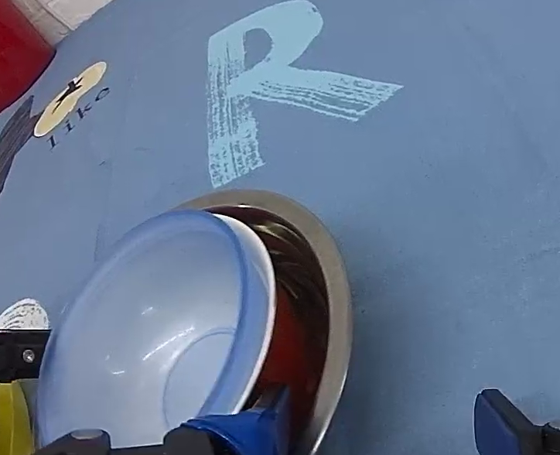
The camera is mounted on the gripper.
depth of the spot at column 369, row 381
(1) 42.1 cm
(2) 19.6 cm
2
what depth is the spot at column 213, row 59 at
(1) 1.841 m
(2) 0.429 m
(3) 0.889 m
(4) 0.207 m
2
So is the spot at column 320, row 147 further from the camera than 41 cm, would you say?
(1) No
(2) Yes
1
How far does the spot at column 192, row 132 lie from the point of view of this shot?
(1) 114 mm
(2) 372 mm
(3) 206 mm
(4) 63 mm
2
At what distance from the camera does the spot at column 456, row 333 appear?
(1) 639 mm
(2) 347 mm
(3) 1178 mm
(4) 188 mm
4
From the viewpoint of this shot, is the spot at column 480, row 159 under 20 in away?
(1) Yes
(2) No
1
